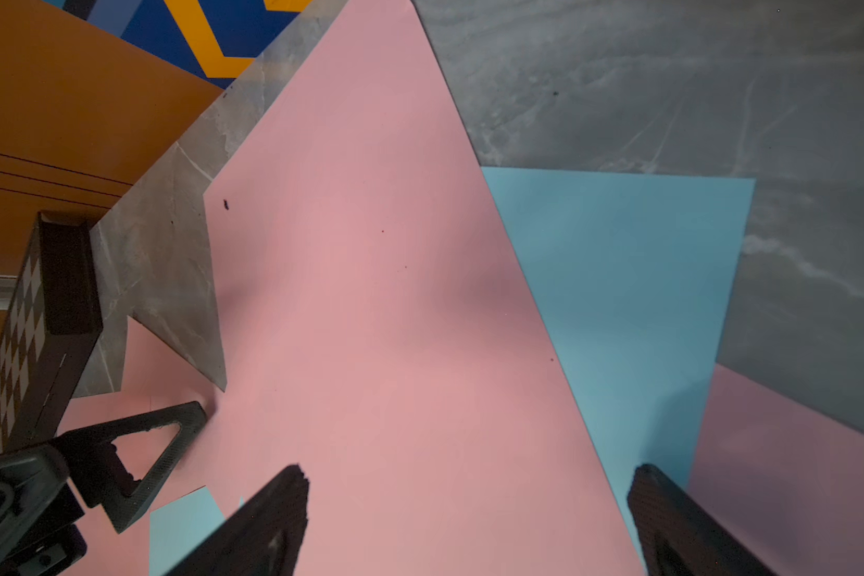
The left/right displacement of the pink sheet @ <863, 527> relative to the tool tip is 9 cm right.
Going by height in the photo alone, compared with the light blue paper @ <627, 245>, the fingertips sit lower.
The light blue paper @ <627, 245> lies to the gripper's right.
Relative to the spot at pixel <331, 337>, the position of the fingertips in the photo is lower.
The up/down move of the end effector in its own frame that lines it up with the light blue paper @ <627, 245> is 5 cm up.
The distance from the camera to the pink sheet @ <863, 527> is 8 cm.
